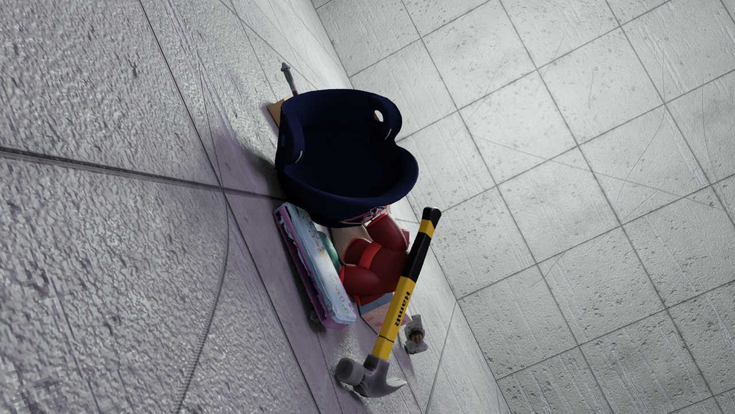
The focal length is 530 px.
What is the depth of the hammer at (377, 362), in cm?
84.9
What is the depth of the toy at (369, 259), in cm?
95.4
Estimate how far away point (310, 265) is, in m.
0.80
